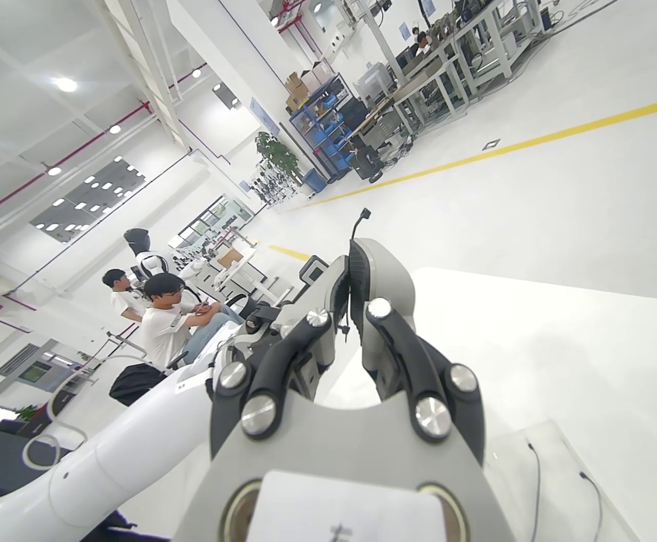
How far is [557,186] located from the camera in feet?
4.410

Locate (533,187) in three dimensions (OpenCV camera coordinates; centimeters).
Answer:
(118.2, -42.4, 145.8)

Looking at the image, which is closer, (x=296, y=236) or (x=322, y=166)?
(x=296, y=236)

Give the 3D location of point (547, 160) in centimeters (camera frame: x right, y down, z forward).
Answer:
(133.6, -62.0, 153.1)

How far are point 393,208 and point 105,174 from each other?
669.2cm

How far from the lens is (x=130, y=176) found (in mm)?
5434

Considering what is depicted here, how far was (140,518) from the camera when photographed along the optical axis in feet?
5.095

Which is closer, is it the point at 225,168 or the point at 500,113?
the point at 500,113

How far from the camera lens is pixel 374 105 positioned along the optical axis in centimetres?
378.0

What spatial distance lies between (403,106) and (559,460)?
443.4cm

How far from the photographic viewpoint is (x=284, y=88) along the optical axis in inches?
177.99

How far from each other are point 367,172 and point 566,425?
3842 mm

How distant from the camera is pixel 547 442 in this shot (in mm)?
251

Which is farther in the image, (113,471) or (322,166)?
(322,166)

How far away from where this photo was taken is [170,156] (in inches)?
230.51

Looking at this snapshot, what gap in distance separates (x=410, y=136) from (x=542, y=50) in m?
1.733

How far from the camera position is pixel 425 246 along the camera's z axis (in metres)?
1.757
